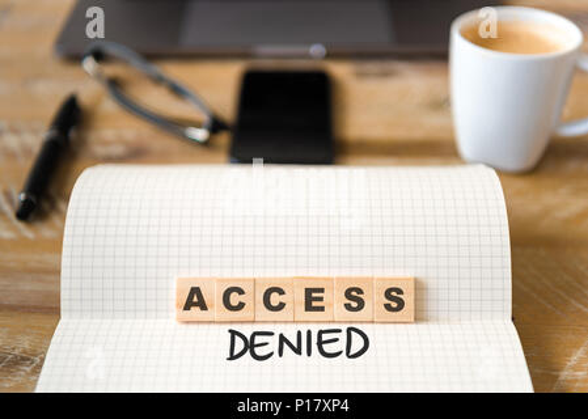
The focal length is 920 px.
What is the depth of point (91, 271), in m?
0.472
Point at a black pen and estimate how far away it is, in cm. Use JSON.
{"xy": [49, 157], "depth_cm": 58.0}
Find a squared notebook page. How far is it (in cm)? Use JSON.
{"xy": [286, 244], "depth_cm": 47.5}
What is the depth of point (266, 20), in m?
0.715
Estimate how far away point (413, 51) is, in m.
0.690
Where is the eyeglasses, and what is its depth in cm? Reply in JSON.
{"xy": [156, 77], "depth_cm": 65.7}
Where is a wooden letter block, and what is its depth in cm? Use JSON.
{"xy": [393, 299], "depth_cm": 47.1}
